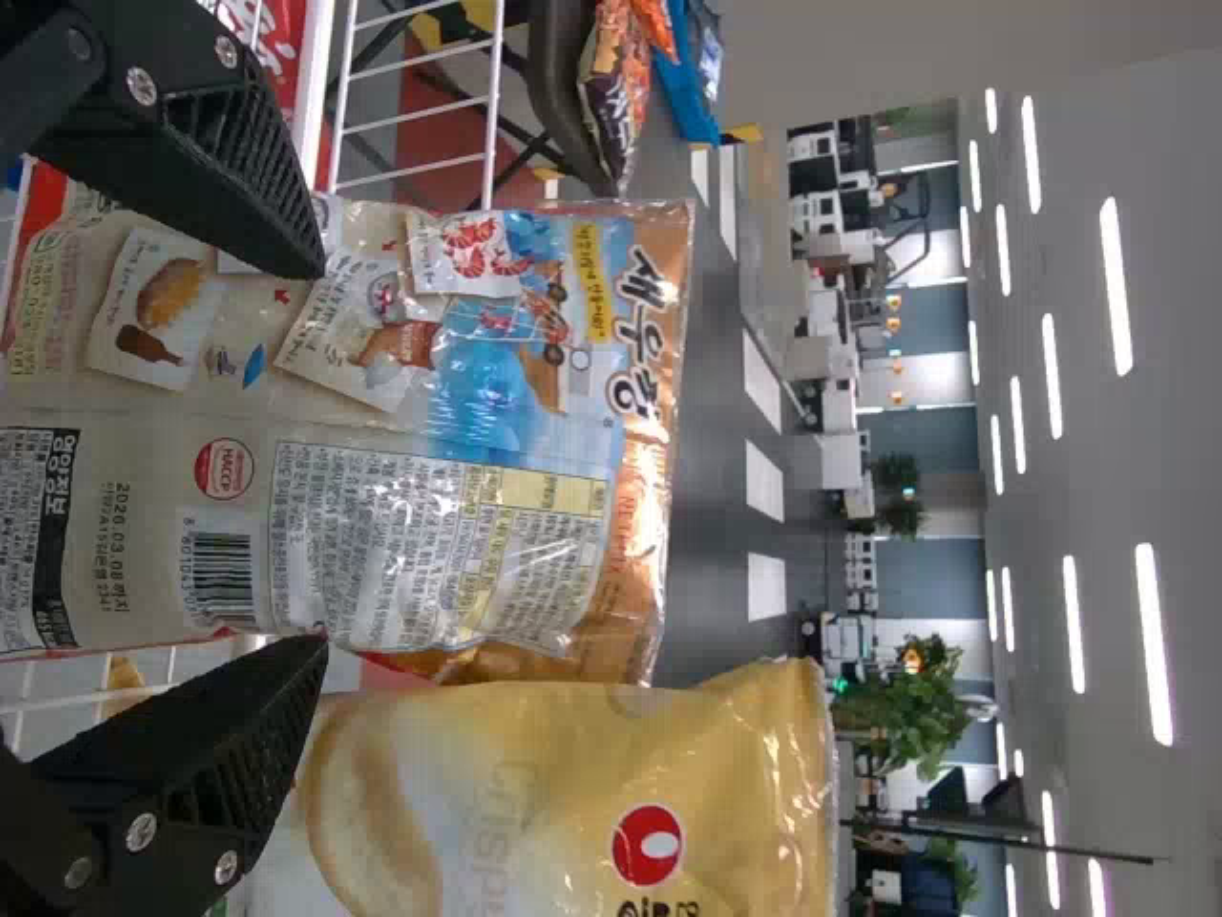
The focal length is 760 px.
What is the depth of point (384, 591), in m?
0.196
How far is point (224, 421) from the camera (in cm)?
18.5
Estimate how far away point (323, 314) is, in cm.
19.4
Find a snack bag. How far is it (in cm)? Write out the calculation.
Location: (396, 459)
Edge pixels: (334, 639), (348, 204)
Apparent span = √((348 - 334)² + (639 - 204)²) = 435 px
Actual span ≈ 12.0 cm
Depth = focal length · actual span / apparent span = 760 · 12.0 / 435 = 21.0 cm
